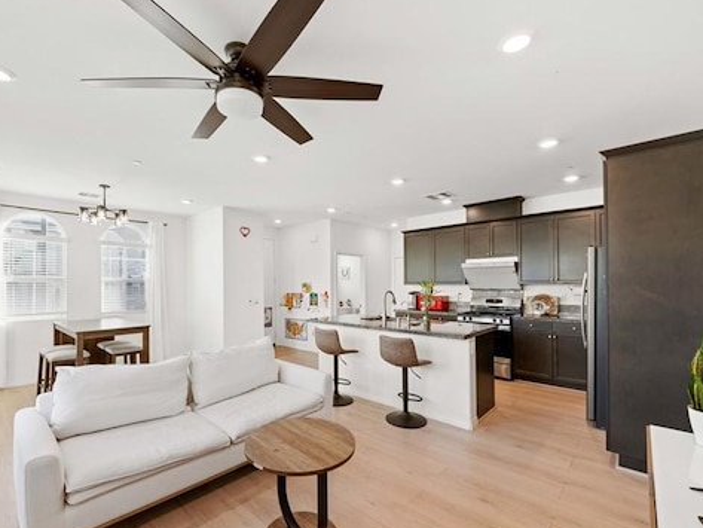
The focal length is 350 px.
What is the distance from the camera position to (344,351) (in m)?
3.82

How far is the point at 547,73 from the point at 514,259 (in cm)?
348

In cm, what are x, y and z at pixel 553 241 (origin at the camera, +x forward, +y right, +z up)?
(505, 271, 27)

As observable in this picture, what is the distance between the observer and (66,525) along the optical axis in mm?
1490

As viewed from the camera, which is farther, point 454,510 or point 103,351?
point 103,351

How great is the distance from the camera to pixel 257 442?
1.75m

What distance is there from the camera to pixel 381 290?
7.70 metres

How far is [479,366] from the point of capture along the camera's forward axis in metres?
3.53

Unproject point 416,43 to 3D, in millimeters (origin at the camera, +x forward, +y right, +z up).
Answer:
(1895, 319, 1117)

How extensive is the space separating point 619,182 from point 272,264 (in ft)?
20.2

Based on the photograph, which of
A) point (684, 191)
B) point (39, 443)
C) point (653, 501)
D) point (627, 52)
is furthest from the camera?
point (684, 191)

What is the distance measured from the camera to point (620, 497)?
2331mm

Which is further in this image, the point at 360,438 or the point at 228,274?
the point at 228,274

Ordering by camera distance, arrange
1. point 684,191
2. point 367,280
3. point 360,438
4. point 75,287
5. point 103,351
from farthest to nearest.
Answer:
point 367,280 > point 75,287 > point 103,351 > point 360,438 > point 684,191

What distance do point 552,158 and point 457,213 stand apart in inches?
102

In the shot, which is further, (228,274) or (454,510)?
(228,274)

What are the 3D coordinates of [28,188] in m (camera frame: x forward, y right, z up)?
(4.21, -4.18, 0.97)

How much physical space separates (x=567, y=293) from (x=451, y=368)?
9.12 feet

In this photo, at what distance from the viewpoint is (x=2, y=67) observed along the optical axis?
1867mm

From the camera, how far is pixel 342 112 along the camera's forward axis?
2577 mm

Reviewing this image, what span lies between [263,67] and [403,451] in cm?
286

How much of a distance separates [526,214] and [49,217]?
272 inches

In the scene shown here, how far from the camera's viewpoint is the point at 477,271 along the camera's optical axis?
18.7ft
